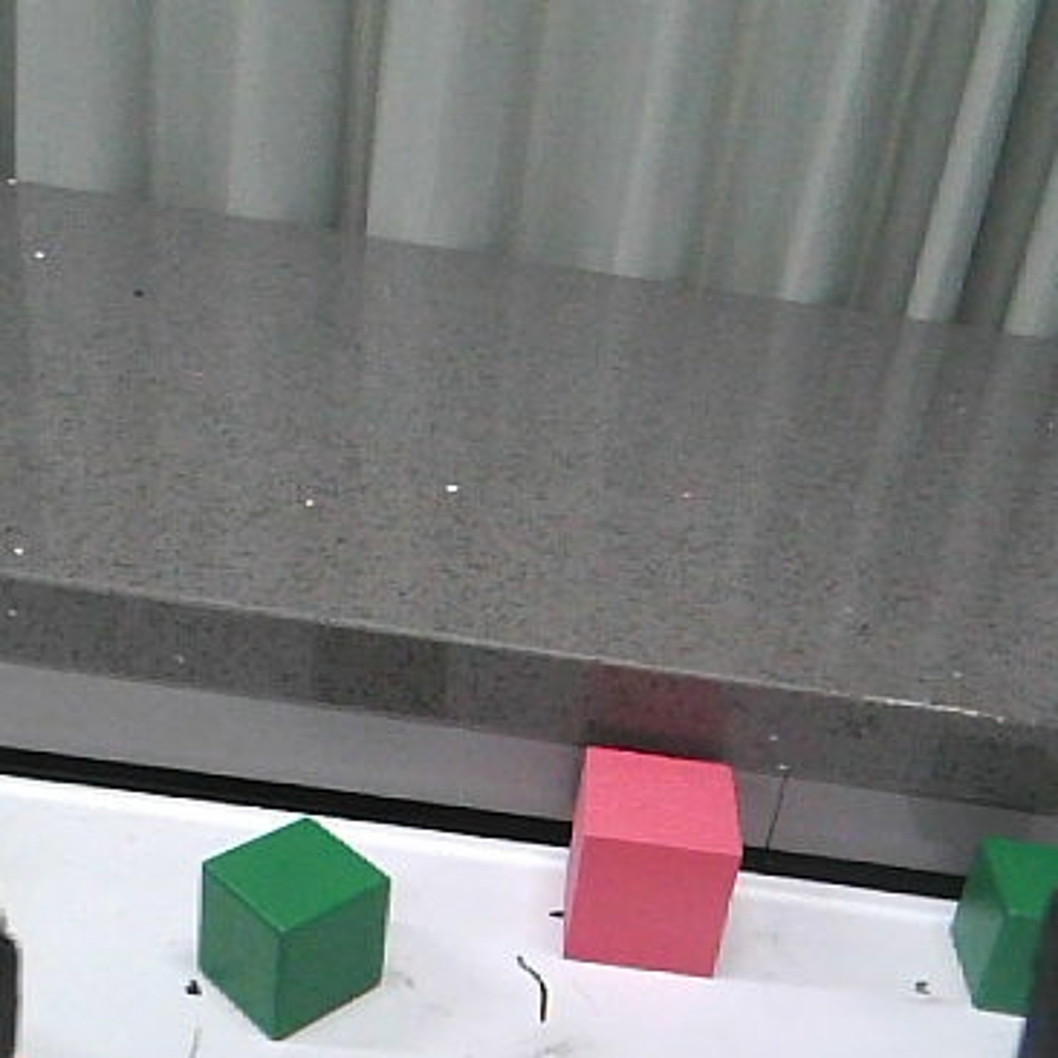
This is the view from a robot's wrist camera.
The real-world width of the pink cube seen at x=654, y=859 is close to 61 millimetres.
